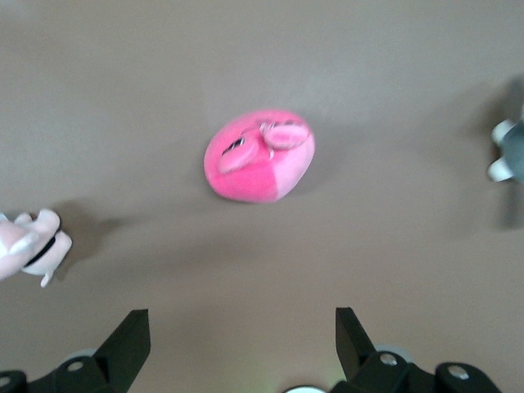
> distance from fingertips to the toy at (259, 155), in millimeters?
307 mm
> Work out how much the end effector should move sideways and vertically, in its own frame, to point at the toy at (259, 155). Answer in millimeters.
right by 7 mm, then up by 85 mm
